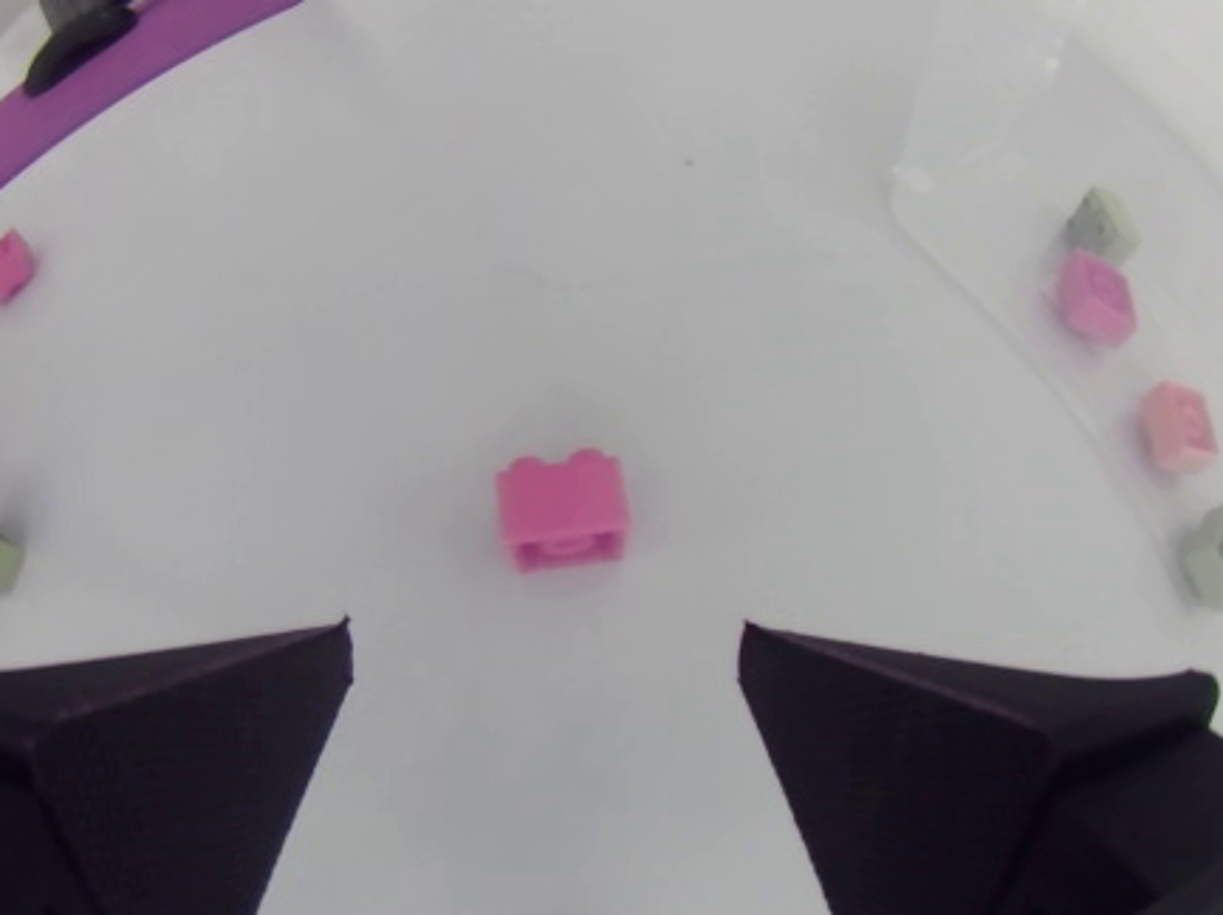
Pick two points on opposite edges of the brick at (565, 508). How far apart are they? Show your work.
Actual size ≈ 3.1 cm
Edge pixels: (498, 518), (624, 500)
Size in the image = sqrt((624 - 498)^2 + (518 - 500)^2) = 127 px
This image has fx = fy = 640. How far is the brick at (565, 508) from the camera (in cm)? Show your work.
Depth = focal length * actual size / size in the image = 640 * 3.1 / 127 = 15.6 cm
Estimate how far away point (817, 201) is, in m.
0.235
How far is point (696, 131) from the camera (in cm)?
25.4
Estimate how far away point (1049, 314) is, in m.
0.210
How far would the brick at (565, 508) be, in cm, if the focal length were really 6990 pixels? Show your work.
Depth = focal length * actual size / size in the image = 6990 * 3.1 / 127 = 170.6 cm
